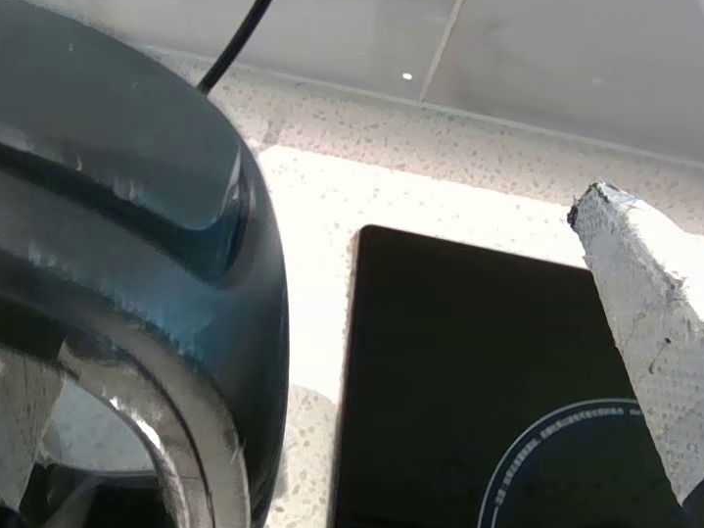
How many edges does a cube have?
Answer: A cube has twelve edges.
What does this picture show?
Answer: It shows a close view of a speckled countertop with a black glass hob, a shiny dark rounded appliance and a silvery gripper finger.
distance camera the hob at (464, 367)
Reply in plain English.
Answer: It's 36.6cm away.
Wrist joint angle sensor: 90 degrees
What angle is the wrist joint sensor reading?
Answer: 90 degrees
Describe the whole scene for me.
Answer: A flat black panel with a pale curved marking sits on a speckled, light-coloured countertop in bright light. On the left is a large, shiny, dark blue-grey object with a curved body, and a black cord runs up behind it. Grey tiles line the wall at the back, and a rough silvery gripper finger reaches in from the right.
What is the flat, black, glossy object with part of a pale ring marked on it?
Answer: A hob
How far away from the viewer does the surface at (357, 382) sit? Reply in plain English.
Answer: Depth: 34.6cm.
